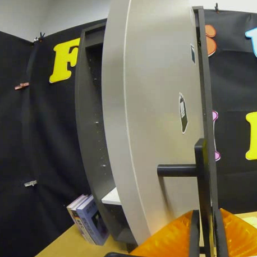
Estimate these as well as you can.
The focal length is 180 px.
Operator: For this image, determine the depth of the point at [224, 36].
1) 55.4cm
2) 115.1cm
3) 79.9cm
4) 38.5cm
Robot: 3)
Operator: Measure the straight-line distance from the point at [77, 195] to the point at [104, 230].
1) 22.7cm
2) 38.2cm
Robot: 2)
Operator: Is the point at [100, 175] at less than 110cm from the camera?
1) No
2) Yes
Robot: 2)
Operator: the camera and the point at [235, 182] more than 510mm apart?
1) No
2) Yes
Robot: 2)
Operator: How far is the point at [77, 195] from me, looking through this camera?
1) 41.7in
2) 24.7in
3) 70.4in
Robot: 1)
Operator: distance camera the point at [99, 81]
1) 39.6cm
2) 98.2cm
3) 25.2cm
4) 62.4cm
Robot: 4)
